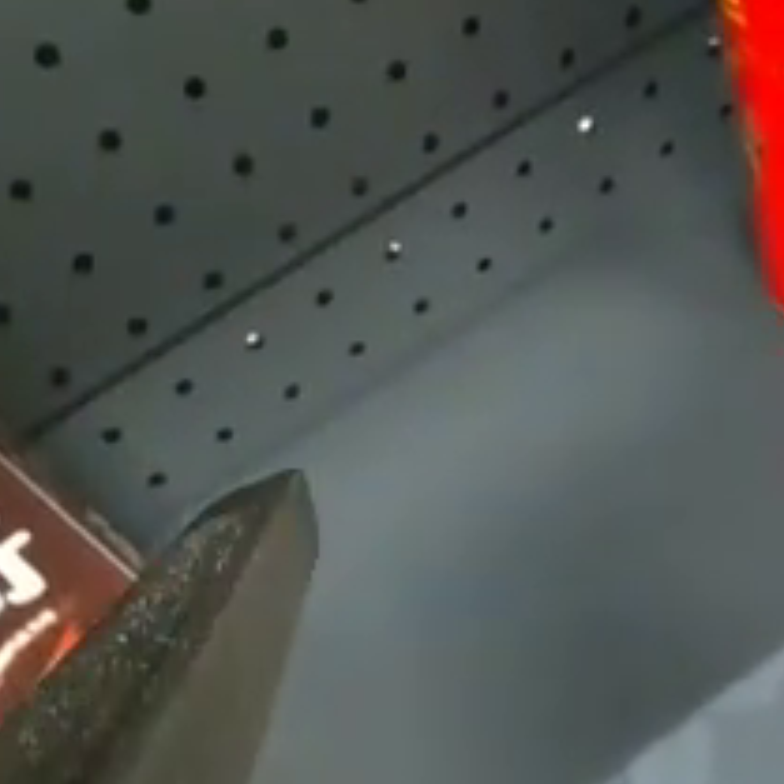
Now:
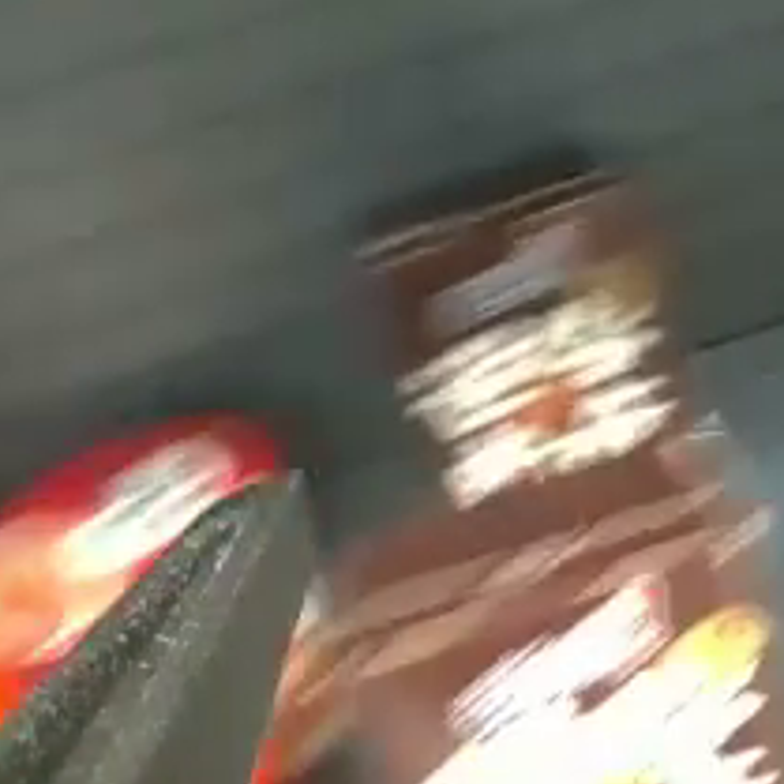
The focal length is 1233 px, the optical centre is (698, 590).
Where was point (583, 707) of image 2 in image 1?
out of view
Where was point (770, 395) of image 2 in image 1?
[232, 412]
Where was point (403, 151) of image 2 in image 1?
out of view
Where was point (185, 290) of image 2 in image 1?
out of view
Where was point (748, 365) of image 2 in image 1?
[183, 389]
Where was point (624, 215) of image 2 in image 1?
out of view
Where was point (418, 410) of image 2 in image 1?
out of view
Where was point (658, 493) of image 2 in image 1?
out of view
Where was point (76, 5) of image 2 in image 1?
out of view
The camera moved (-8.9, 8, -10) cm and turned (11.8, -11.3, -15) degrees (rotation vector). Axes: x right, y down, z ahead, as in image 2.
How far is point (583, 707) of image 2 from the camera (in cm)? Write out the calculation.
Same point in image 1: out of view, so can't triangulate
Estimated depth ≈ 26.8 cm
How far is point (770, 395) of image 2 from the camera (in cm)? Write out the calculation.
Same point in image 1: (232, 412)
Lens distortion: small
Without the rotation = (232, 412) rotated by (-11.8, 11.3, 15) degrees = (522, 591)
Shift in x = 522 - 770 = -248 px
Pixels from centre = 522 - 698 = -176 px
Depth = (focal length · move right - pixels from centre · move ahead) / shift = (1233 · (-8.9) - (-176) · (-10)) / (-248) = (-10973.7 - 1760) / (-248) = -12733.7 / (-248) = 51.3 cm
